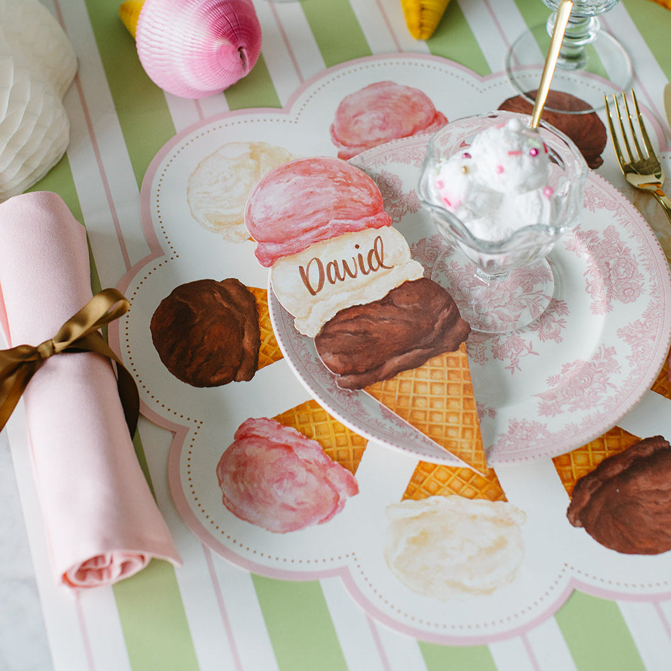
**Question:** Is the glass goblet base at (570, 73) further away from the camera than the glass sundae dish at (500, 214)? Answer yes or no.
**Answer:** Yes.

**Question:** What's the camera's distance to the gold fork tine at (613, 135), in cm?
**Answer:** 61.3 cm.

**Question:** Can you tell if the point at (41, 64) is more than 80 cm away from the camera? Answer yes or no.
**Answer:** No.

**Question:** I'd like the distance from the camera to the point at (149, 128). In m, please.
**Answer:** 0.635 m.

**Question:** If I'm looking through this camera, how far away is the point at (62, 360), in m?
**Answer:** 0.517 m.

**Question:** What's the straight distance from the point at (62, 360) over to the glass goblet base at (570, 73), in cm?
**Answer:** 36.8 cm.

